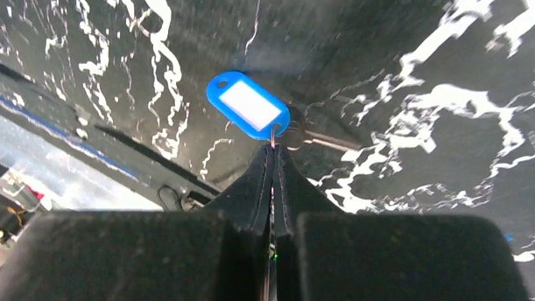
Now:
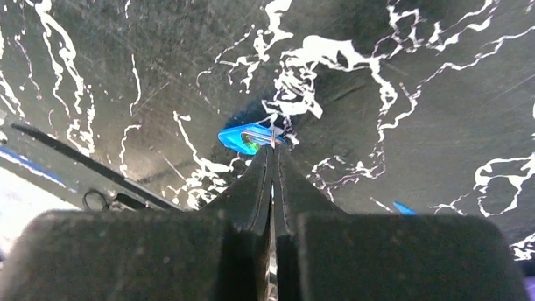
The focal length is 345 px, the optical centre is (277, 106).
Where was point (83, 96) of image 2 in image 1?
[179, 111]
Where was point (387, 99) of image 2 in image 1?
[511, 143]
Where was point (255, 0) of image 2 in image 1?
[391, 50]
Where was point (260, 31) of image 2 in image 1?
[389, 76]
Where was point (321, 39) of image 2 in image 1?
[454, 88]
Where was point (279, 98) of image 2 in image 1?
[391, 132]
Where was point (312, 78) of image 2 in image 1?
[433, 119]
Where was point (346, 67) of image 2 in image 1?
[473, 113]
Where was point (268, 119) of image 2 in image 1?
[373, 148]
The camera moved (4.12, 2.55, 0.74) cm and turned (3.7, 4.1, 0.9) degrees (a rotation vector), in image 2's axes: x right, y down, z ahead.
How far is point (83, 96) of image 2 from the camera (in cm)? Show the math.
Match in image 1: (179, 111)
Lens distortion: small
Corrected for the turn = (179, 111) rotated by (-3.7, -4.1, -0.9) degrees = (152, 136)
Parallax in x = 152 - 83 = 69 px
Pixels from centre = 152 - 277 = -125 px
Depth = (focal length * move right - pixels from centre * move ahead) / parallax = (345 * 4.12 - (-125) * 0.74) / 69 = (1421.4 - (-92.5)) / 69 = 1513.9 / 69 = 21.9 cm
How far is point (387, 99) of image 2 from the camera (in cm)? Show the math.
Match in image 1: (511, 143)
Lens distortion: small
Corrected for the turn = (511, 143) rotated by (-3.7, -4.1, -0.9) degrees = (479, 160)
Parallax in x = 479 - 387 = 92 px
Pixels from centre = 479 - 277 = 202 px
Depth = (focal length * move right - pixels from centre * move ahead) / parallax = (345 * 4.12 - 202 * 0.74) / 92 = (1421.4 - 149.48) / 92 = 1271.92 / 92 = 13.8 cm
